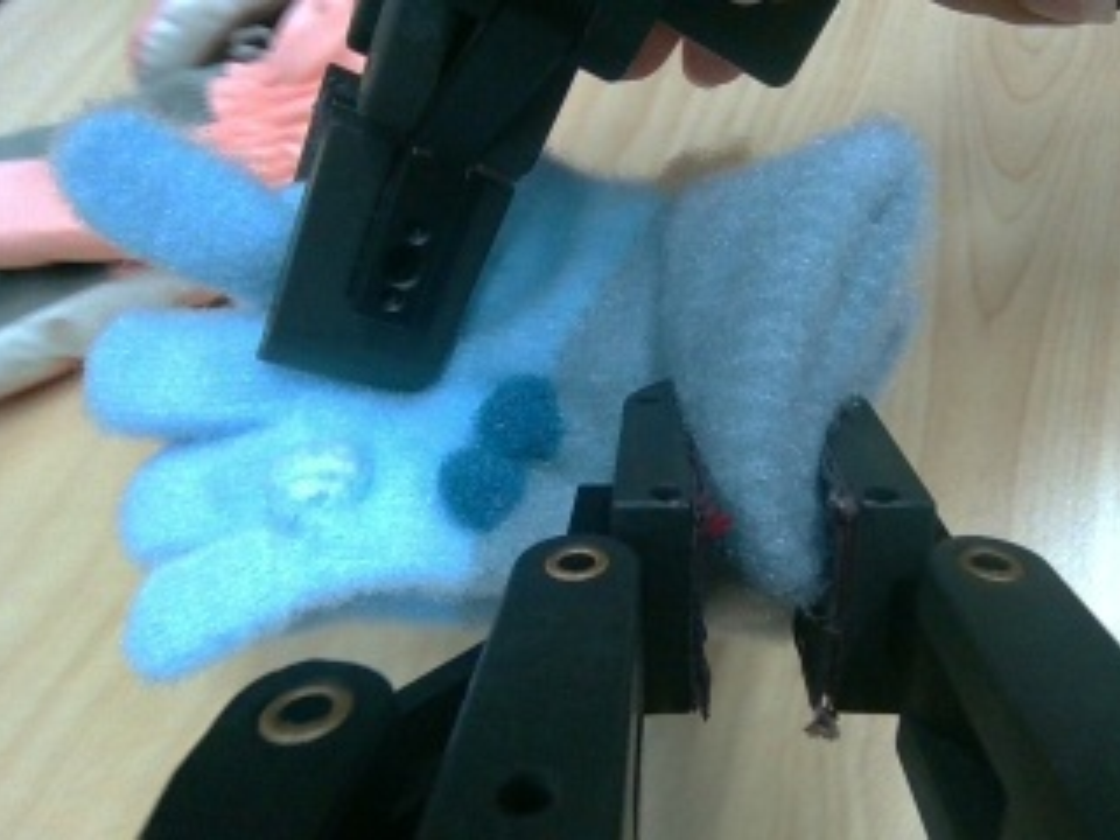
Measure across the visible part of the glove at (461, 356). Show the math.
Real span: about 12.3 cm
Opposite edges: (90, 403), (910, 300)
Span in the image = sqrt((910 - 90)^2 + (403 - 300)^2) = 826 px
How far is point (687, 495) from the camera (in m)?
0.075
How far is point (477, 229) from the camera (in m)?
0.103
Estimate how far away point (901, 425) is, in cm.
17.5
